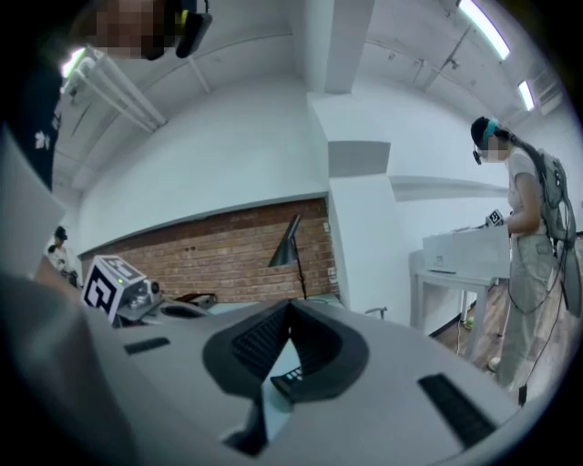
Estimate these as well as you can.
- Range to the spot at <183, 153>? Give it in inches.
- 35 in from the camera.
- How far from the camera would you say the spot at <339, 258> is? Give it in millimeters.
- 794 mm from the camera.
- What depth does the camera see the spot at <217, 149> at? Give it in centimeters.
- Depth: 87 cm.
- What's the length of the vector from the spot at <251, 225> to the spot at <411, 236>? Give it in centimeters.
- roughly 122 cm
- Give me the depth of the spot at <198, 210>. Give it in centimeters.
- The spot at <198, 210> sits about 81 cm away.
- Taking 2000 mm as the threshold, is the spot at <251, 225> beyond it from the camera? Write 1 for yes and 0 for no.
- 0
